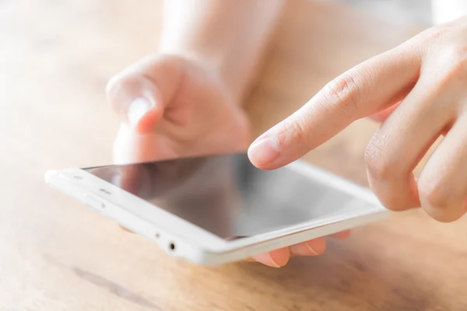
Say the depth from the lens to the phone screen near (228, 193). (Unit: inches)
around 13.2 in
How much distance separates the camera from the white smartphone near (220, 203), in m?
around 0.320 m
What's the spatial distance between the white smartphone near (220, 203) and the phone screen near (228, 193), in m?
around 0.016 m
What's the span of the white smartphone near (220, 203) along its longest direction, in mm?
around 129 mm
